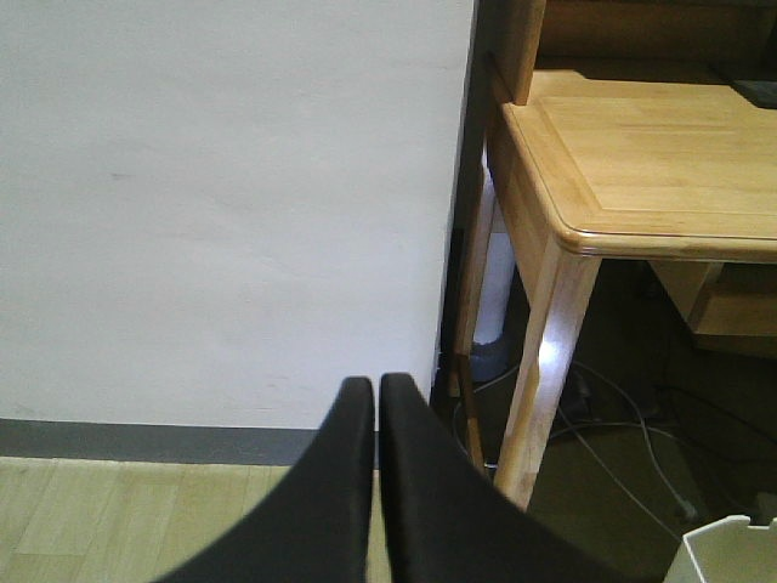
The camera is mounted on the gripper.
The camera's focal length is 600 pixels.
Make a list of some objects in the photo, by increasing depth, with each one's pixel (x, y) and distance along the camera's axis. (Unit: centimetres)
1. wooden desk: [611, 158], 63.6 cm
2. grey cable: [690, 511], 112.8 cm

